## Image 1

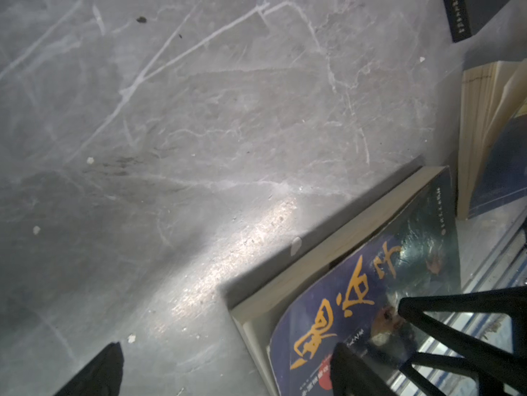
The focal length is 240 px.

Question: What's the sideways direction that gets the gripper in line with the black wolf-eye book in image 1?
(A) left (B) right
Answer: B

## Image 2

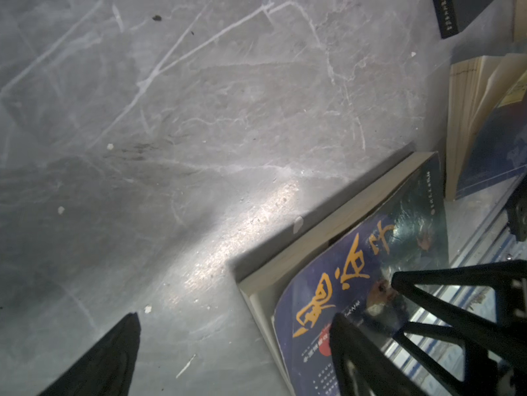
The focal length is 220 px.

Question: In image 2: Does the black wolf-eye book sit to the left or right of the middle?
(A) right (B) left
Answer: A

